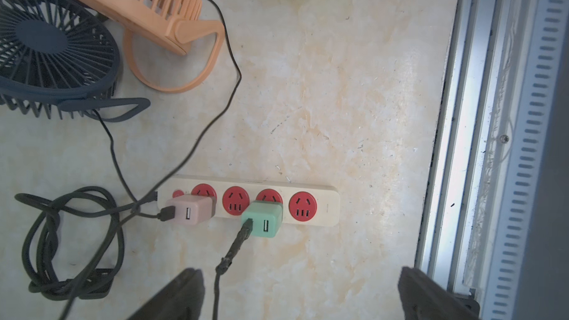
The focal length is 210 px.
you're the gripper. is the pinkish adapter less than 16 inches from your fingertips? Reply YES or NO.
YES
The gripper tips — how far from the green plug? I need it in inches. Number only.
5.6
